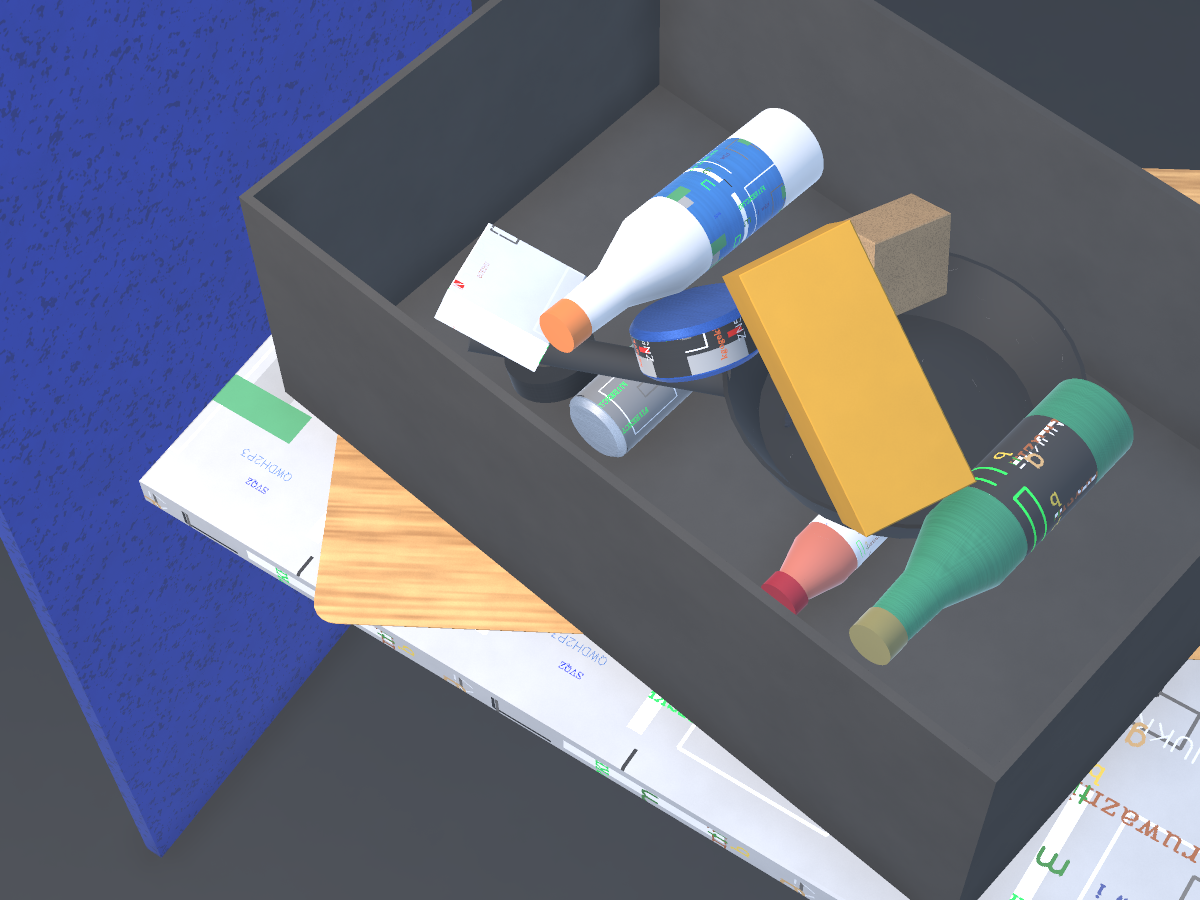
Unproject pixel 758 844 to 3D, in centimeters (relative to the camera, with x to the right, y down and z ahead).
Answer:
(10.0, 24.9, 142.7)

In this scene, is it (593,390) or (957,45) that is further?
(957,45)

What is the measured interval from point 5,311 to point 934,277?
68.0cm

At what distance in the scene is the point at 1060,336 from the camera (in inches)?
59.47

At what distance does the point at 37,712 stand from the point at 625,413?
117.3cm

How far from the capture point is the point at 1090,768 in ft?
4.740

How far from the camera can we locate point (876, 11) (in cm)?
151.4

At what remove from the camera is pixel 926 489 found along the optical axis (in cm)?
133.1

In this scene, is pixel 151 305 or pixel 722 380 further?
pixel 151 305

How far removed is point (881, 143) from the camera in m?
1.608

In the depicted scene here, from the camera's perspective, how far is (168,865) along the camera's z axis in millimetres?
2382

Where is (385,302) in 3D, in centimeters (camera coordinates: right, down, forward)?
(-13.2, -9.0, 138.9)

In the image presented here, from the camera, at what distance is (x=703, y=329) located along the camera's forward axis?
140.7 cm

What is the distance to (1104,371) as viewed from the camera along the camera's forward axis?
1.597 meters

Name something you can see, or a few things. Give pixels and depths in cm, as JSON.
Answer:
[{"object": "can", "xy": [691, 335], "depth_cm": 140.7}, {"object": "box", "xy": [907, 249], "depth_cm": 148.9}]

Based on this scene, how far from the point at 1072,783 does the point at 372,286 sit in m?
0.595

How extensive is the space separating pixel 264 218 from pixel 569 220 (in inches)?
12.95

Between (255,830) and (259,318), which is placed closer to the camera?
(259,318)
